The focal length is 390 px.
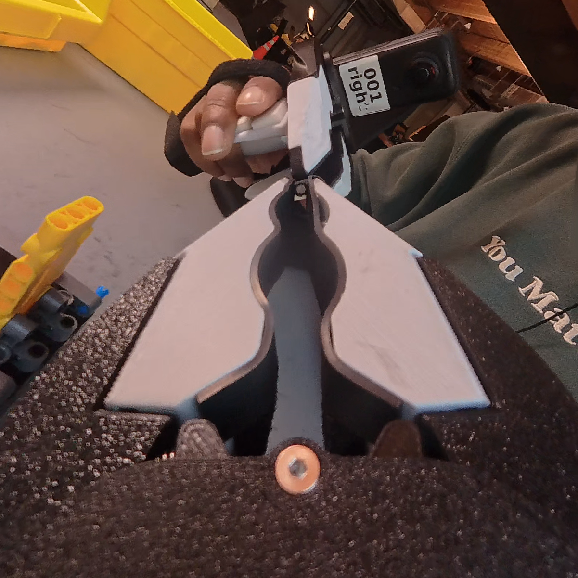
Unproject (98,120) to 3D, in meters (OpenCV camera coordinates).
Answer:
(-0.167, -0.151, 0.330)

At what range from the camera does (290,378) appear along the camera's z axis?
0.28 metres

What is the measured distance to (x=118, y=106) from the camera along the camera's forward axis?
1.216 feet

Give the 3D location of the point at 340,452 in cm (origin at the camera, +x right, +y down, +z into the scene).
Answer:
(3.4, 9.9, 26.4)

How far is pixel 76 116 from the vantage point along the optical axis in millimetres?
310

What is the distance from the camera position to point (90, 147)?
0.29 m

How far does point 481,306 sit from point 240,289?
0.05 meters

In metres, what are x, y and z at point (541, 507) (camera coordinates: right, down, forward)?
(0.034, 0.028, 0.056)

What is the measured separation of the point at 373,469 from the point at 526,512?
1.9 cm

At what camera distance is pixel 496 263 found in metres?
0.29

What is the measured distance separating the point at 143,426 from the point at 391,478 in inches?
1.50

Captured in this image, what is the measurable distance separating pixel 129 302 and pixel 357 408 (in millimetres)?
52

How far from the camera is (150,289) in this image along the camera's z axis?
0.293 feet

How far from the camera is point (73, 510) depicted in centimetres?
5.6

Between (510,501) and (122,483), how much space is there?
50 mm

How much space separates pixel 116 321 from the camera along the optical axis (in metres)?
0.08

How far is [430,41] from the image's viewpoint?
0.22 metres

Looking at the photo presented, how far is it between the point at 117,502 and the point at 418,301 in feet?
0.20
